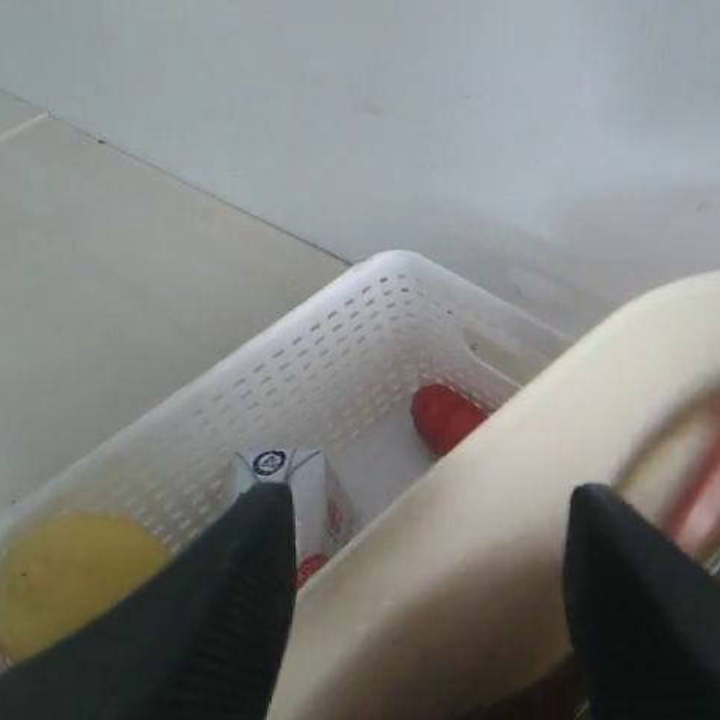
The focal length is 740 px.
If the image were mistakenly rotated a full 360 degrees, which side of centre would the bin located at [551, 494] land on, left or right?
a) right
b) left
a) right
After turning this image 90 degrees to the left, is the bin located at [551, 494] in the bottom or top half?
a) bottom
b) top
b) top
